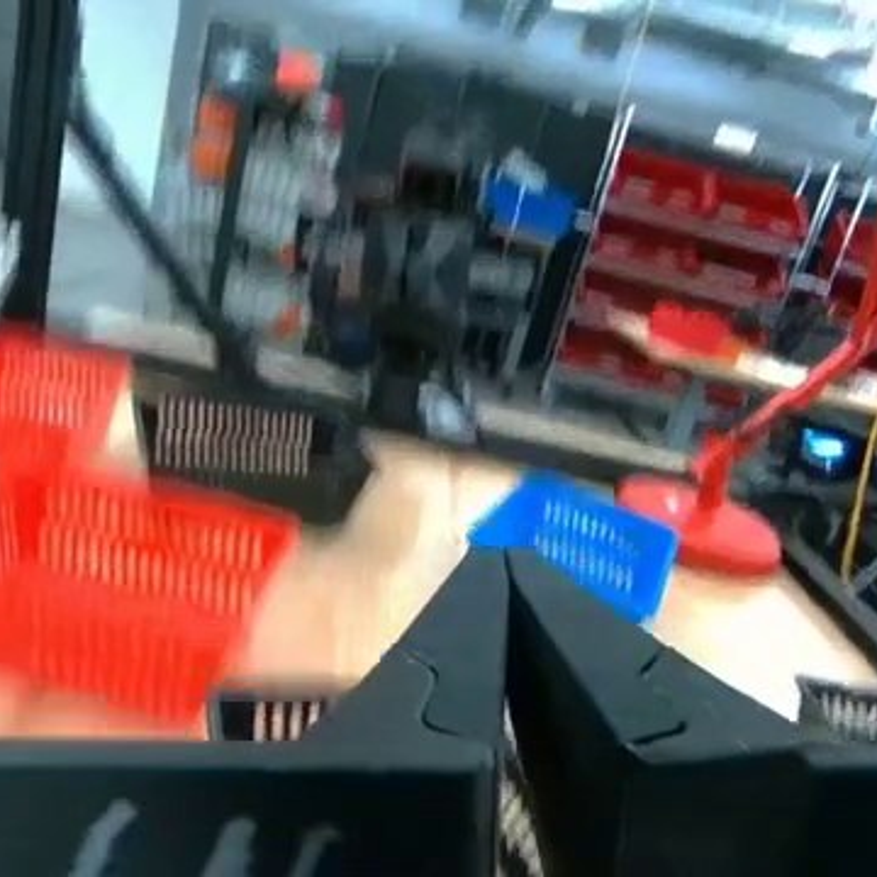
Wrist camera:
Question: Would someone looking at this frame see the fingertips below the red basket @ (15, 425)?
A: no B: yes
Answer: B: yes

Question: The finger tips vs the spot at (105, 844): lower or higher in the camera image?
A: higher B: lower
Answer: A: higher

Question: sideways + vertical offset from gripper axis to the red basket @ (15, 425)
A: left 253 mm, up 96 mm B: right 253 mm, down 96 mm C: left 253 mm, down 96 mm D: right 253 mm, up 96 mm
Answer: C: left 253 mm, down 96 mm

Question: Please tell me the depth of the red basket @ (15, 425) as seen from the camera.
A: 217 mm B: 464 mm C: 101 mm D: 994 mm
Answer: B: 464 mm

